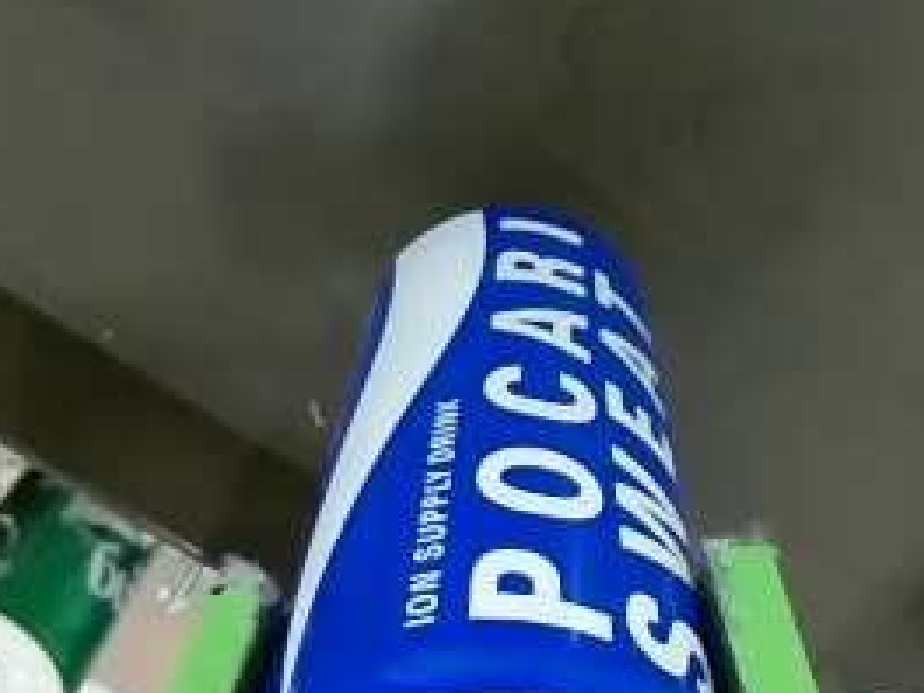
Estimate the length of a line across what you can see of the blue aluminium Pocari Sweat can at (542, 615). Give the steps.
True size ≈ 4.3 cm
Opposite edges: (285, 640), (703, 600)
Size in the image = sqrt((703 - 285)^2 + (640 - 600)^2) = 420 px
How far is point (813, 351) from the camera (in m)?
0.27
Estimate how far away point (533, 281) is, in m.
0.18
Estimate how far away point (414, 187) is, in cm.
25.8
